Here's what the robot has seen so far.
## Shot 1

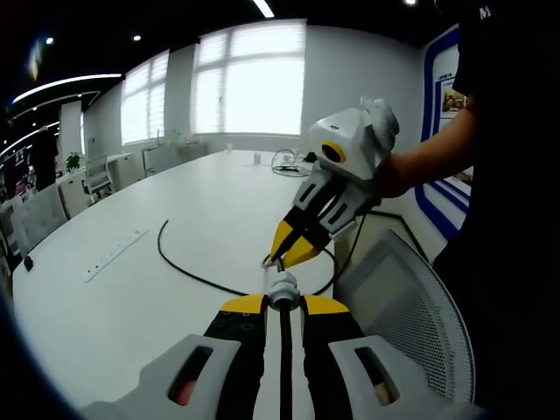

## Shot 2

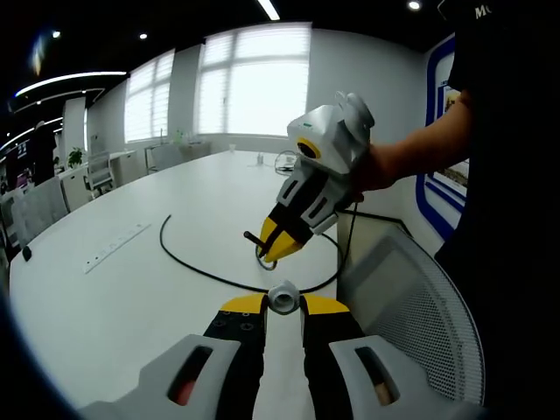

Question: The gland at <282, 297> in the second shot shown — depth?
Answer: 13 cm

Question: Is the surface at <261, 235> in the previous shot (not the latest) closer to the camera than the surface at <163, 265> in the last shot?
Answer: no

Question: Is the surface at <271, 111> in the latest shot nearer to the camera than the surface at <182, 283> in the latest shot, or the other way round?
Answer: the surface at <182, 283> in the latest shot

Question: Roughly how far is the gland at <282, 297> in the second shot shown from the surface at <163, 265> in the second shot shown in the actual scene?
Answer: 37 cm

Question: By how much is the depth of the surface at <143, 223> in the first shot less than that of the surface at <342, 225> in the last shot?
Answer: 168 cm

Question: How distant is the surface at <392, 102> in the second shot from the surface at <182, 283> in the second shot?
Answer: 253 cm

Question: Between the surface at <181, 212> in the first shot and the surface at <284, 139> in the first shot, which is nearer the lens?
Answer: the surface at <181, 212> in the first shot

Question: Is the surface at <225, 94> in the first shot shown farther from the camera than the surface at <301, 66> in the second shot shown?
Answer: yes

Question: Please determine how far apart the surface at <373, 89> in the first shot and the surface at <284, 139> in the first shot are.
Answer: 133 cm

